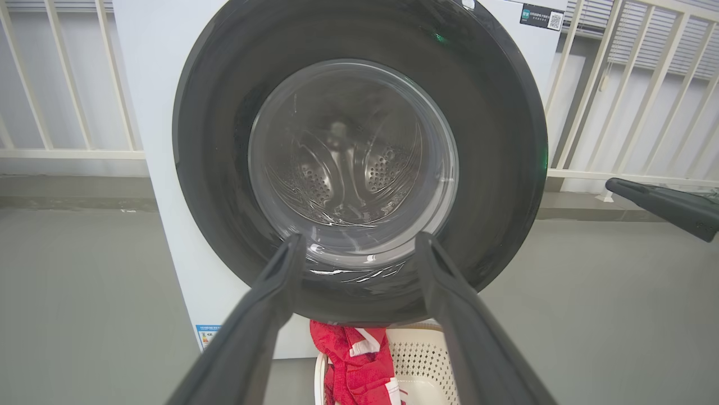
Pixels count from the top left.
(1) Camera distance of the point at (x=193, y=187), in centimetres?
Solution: The camera is 40.2 cm from the point at (x=193, y=187).
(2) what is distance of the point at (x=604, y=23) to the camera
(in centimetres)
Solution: I'd estimate 126.4 cm.
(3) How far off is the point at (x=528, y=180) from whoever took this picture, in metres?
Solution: It's 0.350 m away.
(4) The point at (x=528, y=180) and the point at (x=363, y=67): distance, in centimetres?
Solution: I'd say 26.6 cm.
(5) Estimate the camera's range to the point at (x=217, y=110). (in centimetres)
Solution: About 36.5 cm from the camera.
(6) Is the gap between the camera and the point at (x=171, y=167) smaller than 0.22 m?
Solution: No
